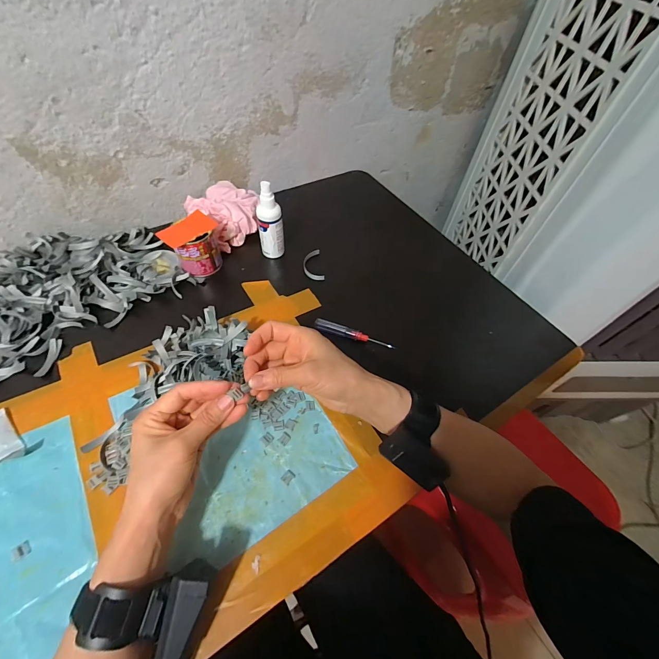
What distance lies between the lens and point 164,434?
10.85 inches

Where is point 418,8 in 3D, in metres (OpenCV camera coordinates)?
(0.160, -0.581, 0.563)

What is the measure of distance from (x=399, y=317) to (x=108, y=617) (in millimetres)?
730

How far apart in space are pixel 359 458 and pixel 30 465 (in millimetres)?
366

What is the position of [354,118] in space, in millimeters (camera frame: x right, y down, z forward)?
(52, -442, 653)

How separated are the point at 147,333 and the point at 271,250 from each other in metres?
0.236

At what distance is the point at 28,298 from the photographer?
45.1 cm

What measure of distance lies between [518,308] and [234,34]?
617 mm

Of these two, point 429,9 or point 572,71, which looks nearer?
point 572,71

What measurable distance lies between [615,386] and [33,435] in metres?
1.226

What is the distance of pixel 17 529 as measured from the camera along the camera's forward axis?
309mm

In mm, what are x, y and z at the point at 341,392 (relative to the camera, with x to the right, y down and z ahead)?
(12, 63, 311)

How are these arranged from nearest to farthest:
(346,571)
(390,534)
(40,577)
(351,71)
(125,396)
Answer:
(40,577) < (125,396) < (346,571) < (351,71) < (390,534)

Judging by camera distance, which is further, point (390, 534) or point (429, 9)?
point (390, 534)

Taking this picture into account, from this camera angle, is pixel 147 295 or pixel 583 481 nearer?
pixel 147 295

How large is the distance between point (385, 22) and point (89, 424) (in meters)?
0.781

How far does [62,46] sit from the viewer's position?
376 millimetres

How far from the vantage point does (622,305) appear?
0.550 metres

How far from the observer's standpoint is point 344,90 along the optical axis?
59.6cm

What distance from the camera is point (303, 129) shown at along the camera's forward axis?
1.993ft

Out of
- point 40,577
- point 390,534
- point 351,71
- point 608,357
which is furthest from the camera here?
point 390,534

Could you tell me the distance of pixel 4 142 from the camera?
40.8cm

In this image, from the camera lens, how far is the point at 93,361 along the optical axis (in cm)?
42.0
